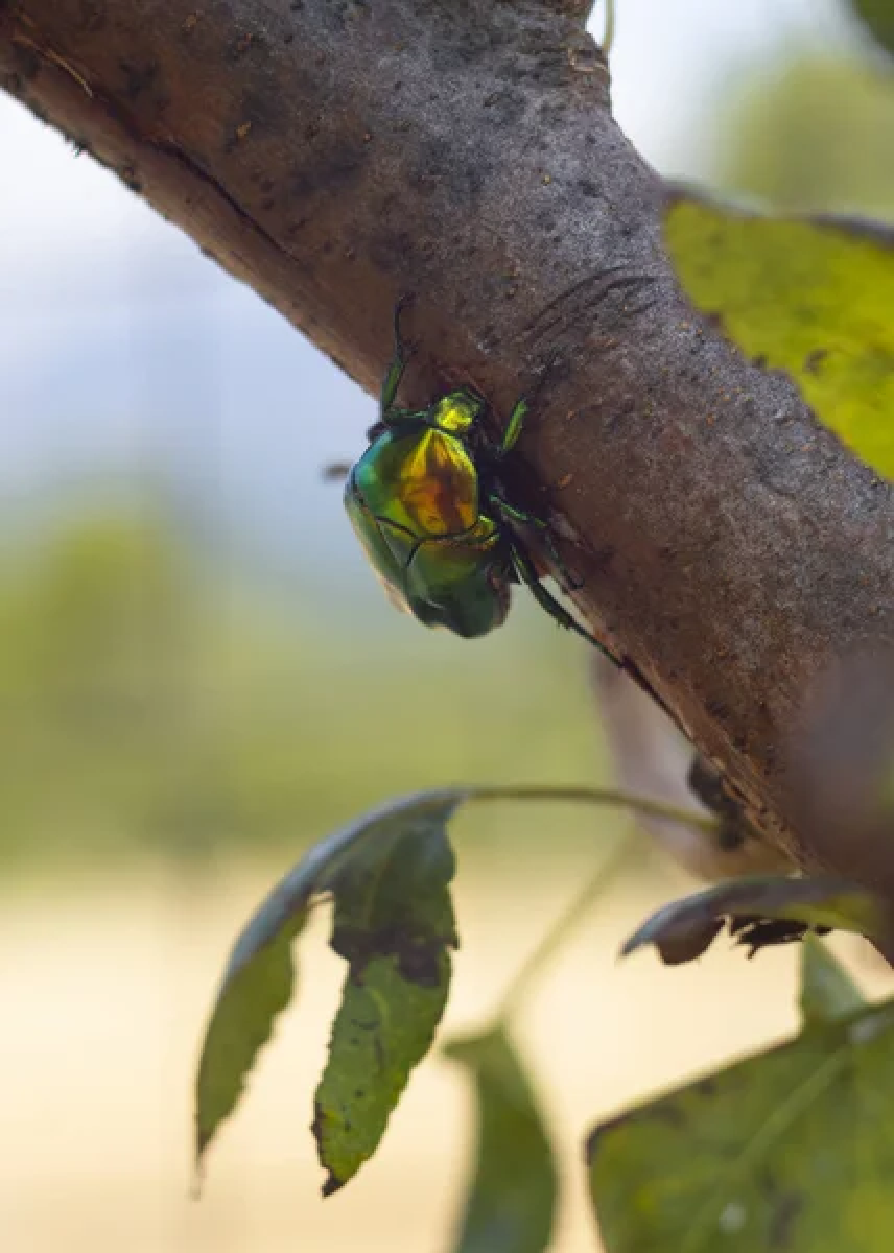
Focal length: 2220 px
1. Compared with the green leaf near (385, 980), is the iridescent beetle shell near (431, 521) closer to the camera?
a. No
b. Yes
a
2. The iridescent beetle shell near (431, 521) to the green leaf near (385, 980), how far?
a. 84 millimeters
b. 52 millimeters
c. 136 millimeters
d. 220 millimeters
b
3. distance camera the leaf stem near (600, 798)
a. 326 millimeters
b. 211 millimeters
b
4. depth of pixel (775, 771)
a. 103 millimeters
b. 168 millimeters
b
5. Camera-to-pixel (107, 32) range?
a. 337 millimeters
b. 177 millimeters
b
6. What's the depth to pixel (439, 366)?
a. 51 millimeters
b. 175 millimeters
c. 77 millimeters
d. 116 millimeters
b
